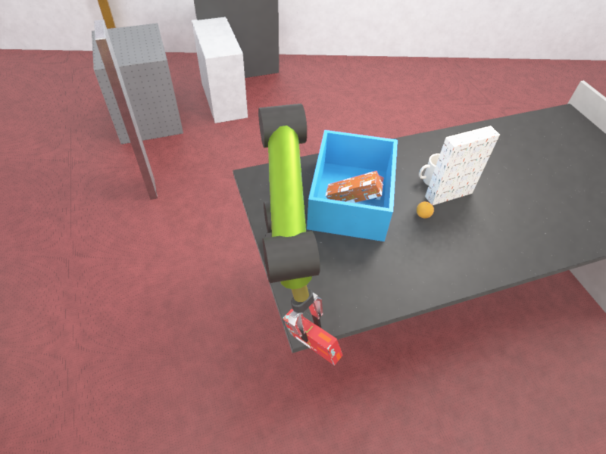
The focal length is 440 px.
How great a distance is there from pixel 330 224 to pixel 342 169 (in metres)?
0.366

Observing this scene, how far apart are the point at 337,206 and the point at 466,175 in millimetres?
562

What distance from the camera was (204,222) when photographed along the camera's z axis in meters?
2.694

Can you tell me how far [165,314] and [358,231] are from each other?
3.949ft

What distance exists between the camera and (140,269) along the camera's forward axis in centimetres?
246.4

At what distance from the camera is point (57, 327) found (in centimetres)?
222.9

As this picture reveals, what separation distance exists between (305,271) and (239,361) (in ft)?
4.242

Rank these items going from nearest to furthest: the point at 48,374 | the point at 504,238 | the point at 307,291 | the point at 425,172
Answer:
1. the point at 307,291
2. the point at 504,238
3. the point at 425,172
4. the point at 48,374

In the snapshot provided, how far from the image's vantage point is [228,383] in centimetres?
207.6

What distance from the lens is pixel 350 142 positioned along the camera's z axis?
6.018 ft

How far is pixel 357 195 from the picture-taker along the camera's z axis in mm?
1668

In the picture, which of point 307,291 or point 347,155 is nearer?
point 307,291

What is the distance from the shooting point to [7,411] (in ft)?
6.450

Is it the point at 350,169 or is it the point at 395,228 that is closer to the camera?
the point at 395,228

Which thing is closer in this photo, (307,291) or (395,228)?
(307,291)

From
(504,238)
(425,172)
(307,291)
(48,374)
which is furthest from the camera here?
(48,374)

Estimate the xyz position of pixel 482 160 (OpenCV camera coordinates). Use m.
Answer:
(0.693, -0.258, 1.699)

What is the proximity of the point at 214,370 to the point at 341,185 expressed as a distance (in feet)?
3.617

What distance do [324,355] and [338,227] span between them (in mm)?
564

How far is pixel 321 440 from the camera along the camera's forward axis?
192.9 cm

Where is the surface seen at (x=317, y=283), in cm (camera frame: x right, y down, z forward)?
(4.9, 19.8, 154.9)

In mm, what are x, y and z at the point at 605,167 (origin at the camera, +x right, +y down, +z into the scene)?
(1363, -268, 1988)

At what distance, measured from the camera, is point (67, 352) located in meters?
2.148
